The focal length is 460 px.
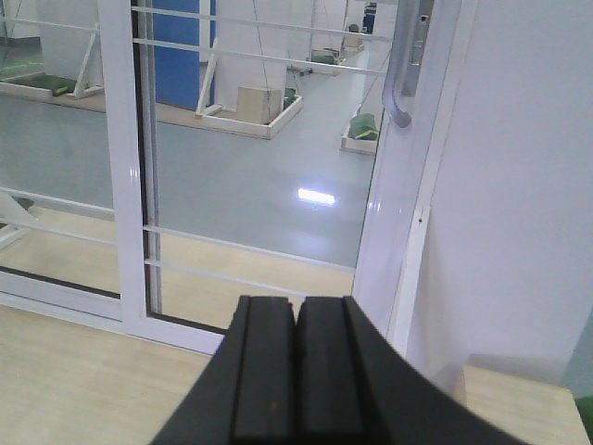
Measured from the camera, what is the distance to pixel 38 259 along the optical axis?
1459mm

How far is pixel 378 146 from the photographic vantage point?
99.1cm

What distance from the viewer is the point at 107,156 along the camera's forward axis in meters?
1.210

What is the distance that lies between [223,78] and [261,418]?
103.0cm

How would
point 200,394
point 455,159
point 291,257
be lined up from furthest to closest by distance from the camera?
point 291,257 > point 455,159 > point 200,394

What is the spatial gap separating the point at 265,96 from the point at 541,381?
0.971 meters

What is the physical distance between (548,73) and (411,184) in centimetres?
33.6

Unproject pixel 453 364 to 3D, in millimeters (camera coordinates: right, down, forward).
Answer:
(405, 400, 1181)

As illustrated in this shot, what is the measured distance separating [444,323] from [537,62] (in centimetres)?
62.8

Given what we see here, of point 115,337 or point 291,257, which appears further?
point 115,337

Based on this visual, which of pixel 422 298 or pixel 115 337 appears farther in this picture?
pixel 115 337

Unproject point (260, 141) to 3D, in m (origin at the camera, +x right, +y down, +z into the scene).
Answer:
(-0.081, -0.159, 1.080)

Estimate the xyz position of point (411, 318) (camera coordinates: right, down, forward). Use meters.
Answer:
(0.275, 0.259, 1.084)

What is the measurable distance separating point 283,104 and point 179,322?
2.464 ft

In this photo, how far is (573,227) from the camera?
987 millimetres

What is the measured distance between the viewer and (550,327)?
108.5cm

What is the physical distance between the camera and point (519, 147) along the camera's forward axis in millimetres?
949

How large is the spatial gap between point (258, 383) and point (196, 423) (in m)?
0.014

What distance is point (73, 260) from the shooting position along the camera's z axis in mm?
1421

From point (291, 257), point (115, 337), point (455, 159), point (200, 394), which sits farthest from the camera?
point (115, 337)

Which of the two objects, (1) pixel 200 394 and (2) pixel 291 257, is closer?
(1) pixel 200 394

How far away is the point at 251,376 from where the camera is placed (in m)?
0.085

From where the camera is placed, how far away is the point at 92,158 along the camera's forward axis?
4.017ft
